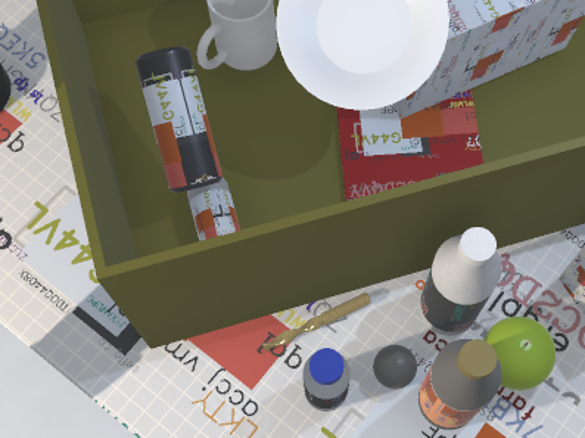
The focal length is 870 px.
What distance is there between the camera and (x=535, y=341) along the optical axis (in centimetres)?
79.8

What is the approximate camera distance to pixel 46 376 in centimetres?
157.8

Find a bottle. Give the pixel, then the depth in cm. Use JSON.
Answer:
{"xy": [460, 282], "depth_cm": 73.9}

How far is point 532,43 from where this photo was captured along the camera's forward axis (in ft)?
3.00

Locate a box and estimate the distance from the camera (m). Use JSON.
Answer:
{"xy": [513, 12], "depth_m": 0.814}

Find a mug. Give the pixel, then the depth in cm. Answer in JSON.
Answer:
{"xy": [239, 36], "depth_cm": 92.7}

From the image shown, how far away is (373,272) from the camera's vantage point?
2.794 ft

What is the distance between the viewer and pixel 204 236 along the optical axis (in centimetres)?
87.6

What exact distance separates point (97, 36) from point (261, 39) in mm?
199

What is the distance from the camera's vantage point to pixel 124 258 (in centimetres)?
80.2

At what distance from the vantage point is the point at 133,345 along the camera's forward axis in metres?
0.88

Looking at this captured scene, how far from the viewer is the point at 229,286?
2.528 ft

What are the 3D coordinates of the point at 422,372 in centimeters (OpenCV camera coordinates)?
(12.9, 15.2, 85.5)

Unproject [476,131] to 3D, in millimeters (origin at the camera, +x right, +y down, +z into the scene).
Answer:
(201, -95, 940)
